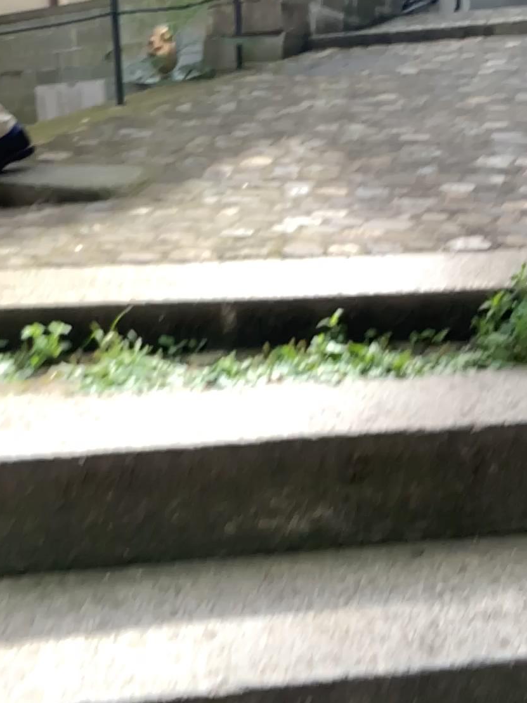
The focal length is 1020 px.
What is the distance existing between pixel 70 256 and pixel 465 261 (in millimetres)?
794

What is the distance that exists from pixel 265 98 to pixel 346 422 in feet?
9.88

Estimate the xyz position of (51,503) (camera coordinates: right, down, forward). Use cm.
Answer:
(-28, 20, 136)

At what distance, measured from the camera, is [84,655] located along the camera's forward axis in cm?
112

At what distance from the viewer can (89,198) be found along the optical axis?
2845 mm

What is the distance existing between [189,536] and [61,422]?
236mm

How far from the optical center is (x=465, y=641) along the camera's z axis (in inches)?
45.1

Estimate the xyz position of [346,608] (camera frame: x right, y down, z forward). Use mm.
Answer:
(97, 301, 1200)

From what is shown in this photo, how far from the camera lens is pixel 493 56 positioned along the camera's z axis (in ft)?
15.2

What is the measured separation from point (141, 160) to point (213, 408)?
6.65ft

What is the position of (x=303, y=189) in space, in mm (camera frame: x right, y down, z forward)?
(104, -425, 2686)

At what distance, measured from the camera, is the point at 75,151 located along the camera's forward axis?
12.0 feet

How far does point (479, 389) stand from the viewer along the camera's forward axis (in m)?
1.54

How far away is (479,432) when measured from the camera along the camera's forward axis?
1.44m

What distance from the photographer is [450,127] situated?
334 cm

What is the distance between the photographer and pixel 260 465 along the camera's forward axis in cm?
139
